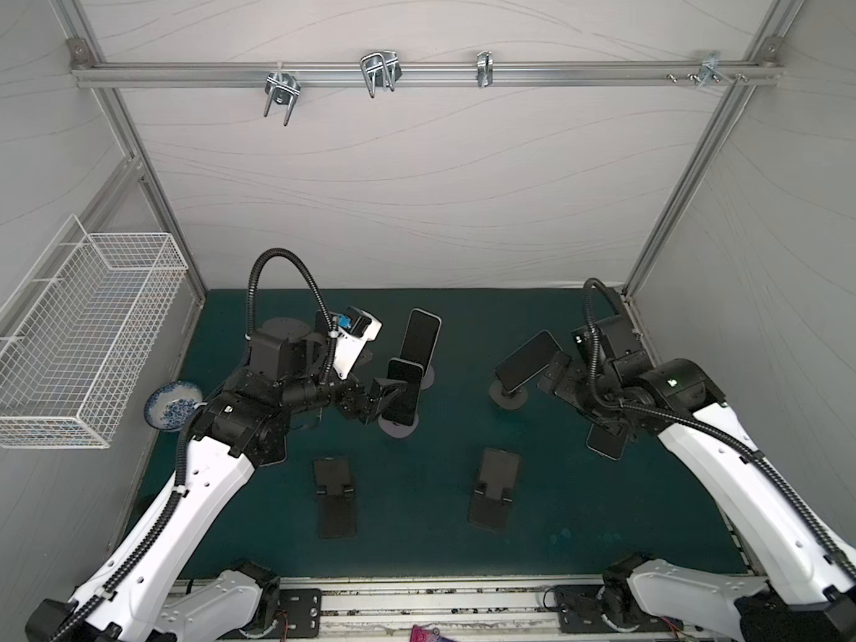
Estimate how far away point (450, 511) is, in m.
0.87
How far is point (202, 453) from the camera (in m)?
0.47
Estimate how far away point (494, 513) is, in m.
0.86
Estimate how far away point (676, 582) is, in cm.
58.0
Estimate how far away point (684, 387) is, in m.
0.49
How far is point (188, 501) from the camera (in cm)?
44.2
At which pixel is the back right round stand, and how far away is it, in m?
(513, 399), 1.031 m
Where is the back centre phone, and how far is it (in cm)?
(423, 329), 97.2 cm
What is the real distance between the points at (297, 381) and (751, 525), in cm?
50.4
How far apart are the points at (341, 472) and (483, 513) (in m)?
0.28
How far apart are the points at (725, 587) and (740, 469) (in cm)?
18.0
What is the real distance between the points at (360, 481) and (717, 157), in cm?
100.1
